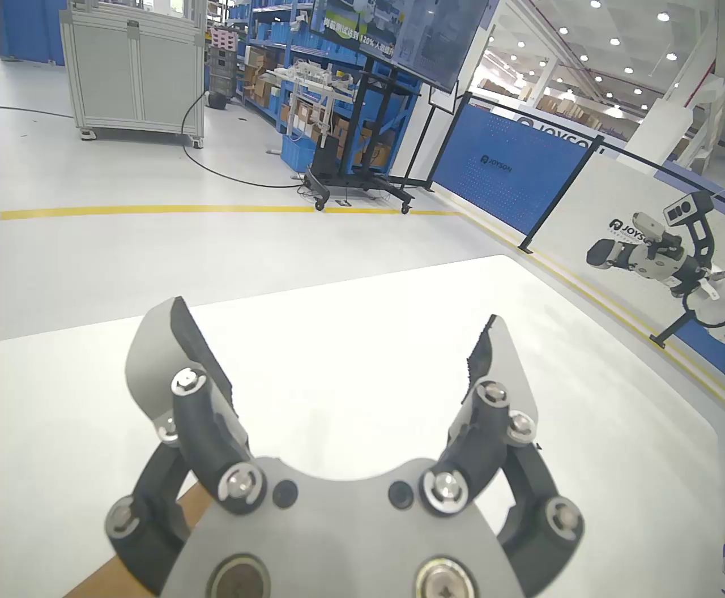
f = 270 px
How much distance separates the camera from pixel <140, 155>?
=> 6.7 feet.
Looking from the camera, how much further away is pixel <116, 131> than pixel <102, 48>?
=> 1.9 feet.
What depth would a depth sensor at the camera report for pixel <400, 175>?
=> 10.6 feet.
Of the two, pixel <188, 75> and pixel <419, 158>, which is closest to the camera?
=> Pixel <188, 75>.
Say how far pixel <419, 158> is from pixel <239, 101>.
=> 12.5 feet.
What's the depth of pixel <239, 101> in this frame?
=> 15.9 feet.
